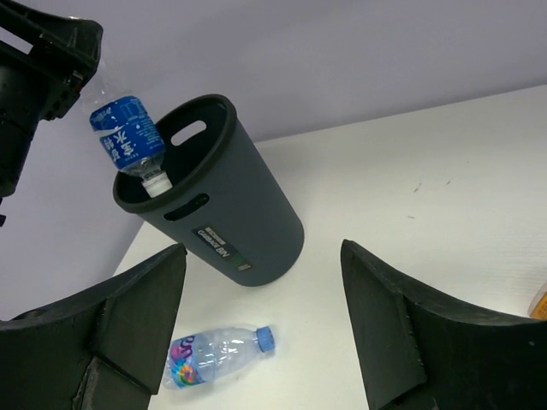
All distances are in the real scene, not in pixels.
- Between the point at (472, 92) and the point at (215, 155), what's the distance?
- around 47.8 centimeters
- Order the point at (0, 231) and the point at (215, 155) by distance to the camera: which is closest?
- the point at (215, 155)
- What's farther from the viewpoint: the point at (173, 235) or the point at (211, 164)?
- the point at (173, 235)
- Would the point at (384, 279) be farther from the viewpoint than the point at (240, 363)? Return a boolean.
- false
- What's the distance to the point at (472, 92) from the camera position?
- around 57.9 centimeters
